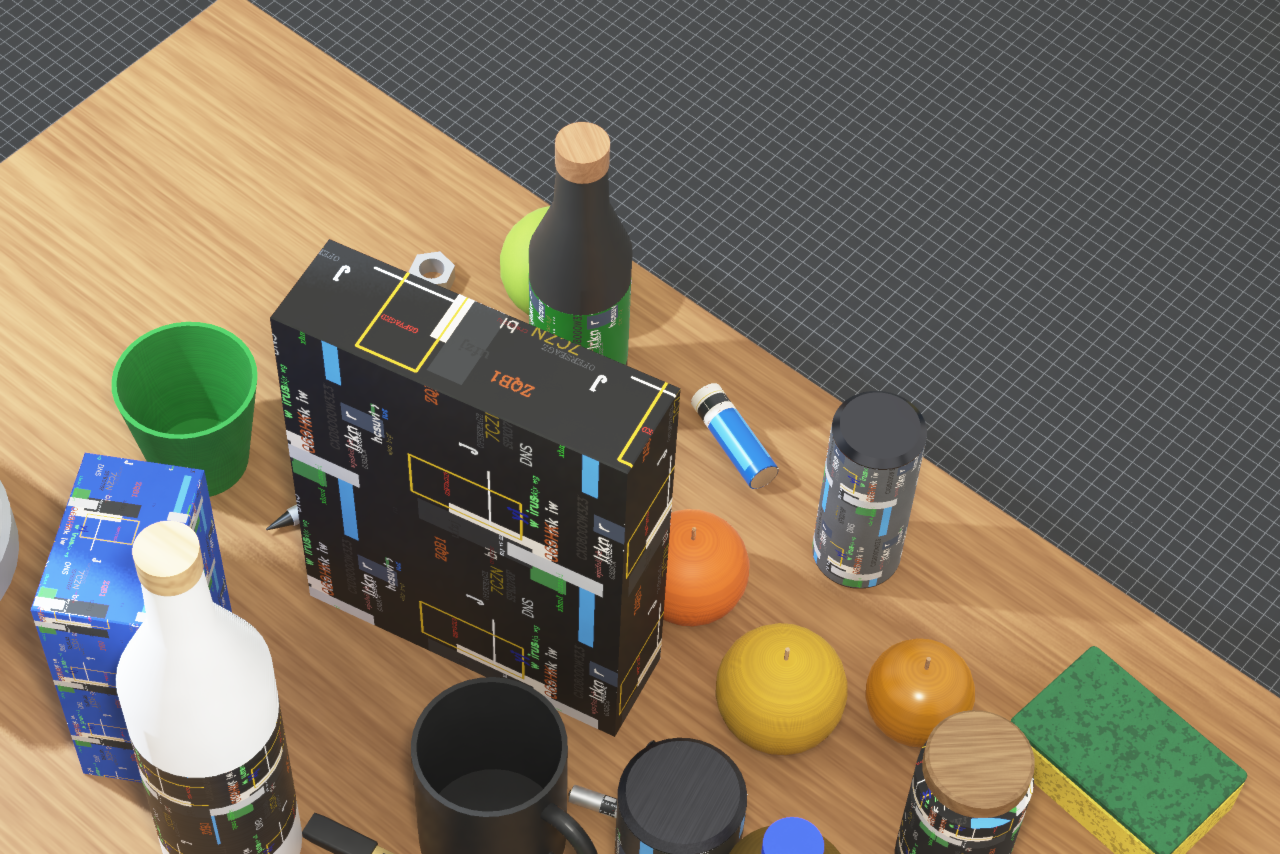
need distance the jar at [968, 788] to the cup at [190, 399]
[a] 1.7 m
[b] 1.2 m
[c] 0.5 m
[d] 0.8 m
[c] 0.5 m
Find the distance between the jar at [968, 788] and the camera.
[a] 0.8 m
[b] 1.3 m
[b] 1.3 m
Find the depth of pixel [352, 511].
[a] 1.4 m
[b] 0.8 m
[a] 1.4 m
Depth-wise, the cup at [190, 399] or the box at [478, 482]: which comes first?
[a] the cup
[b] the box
[b] the box
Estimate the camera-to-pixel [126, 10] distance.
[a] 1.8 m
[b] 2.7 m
[b] 2.7 m
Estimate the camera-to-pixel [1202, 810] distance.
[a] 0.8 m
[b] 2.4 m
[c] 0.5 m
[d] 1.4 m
[d] 1.4 m
